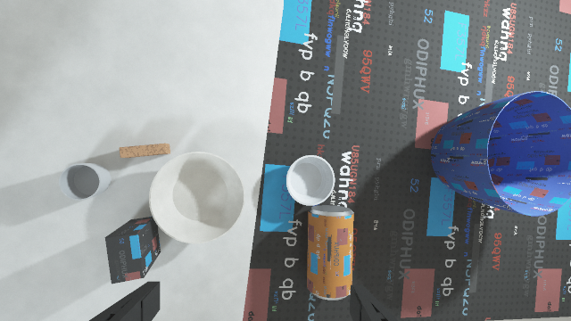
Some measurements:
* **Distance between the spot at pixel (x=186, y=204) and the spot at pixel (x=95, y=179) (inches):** 4.8
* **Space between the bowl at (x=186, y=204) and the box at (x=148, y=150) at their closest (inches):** 0.5
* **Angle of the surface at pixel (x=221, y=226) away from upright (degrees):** 32
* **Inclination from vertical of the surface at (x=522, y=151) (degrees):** 11
